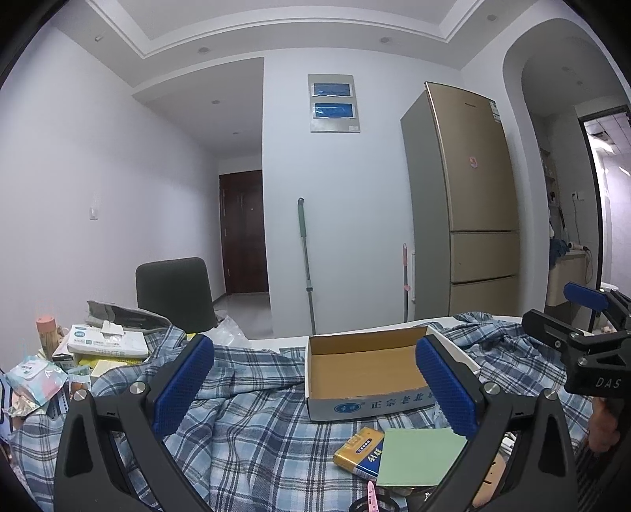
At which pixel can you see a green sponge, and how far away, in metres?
(418, 457), 0.150 metres

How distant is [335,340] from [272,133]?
56.17 inches

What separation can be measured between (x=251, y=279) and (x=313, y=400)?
4021 mm

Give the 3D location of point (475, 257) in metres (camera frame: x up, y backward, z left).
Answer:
(0.042, -1.016, -0.794)

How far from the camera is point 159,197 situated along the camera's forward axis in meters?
2.12

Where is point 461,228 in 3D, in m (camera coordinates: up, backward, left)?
(0.180, -1.000, -0.699)

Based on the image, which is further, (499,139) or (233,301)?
(233,301)

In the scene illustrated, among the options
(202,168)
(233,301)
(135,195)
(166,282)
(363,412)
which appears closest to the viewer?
(363,412)

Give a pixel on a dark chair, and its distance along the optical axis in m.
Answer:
[174,294], 0.921 m

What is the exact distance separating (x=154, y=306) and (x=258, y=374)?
80.3 cm

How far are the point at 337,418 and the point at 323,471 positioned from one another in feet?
0.27

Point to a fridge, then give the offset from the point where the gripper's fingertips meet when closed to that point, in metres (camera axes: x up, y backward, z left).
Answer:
[473,205], offset (0.333, -0.853, -0.782)

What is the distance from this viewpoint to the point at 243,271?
409.9 centimetres

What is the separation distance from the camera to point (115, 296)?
1.41 meters

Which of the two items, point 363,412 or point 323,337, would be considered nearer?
point 363,412

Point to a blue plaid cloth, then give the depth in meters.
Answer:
(252, 429), 0.226 meters

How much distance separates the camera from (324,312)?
1.53 meters

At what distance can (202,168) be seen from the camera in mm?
3199

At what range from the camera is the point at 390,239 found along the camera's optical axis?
58.77 inches

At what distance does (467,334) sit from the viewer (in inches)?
15.62

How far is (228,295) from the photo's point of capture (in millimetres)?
4076
